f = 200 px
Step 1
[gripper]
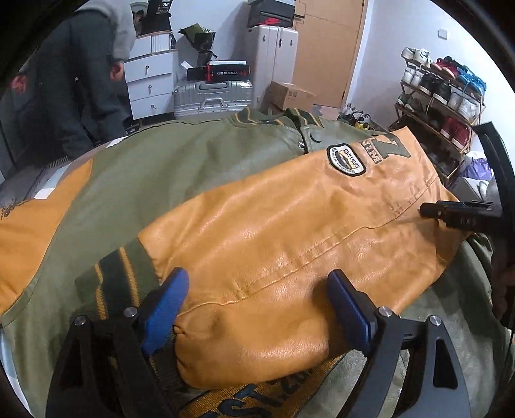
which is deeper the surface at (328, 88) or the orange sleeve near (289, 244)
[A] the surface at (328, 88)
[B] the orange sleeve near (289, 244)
A
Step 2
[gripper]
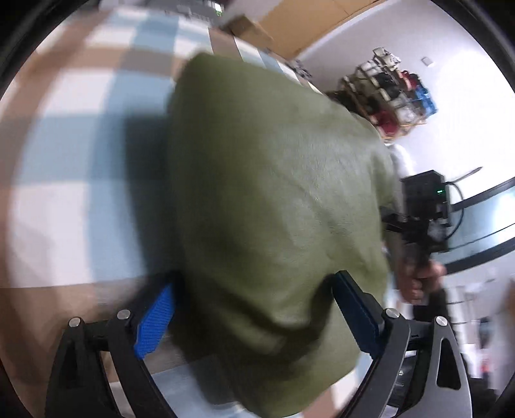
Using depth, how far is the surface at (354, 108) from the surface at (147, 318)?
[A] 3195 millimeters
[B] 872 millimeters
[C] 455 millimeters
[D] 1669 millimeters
D
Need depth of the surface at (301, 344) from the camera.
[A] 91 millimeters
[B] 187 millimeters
A
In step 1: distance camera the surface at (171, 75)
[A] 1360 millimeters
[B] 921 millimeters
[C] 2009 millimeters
B
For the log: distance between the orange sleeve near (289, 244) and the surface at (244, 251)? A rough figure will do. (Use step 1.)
31 millimeters.
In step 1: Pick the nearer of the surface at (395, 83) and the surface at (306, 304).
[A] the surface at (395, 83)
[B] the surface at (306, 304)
B
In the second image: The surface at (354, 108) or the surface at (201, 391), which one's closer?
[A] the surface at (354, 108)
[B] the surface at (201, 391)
B
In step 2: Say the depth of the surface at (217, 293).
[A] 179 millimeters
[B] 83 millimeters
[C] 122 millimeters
B
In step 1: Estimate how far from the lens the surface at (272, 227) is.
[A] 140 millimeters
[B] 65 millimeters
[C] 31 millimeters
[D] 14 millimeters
A
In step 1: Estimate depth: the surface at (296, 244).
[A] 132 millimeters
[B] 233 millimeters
A
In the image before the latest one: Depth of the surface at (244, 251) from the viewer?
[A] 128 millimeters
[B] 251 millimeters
A
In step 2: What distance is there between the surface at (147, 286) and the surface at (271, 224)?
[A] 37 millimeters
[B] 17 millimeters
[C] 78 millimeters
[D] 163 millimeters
C
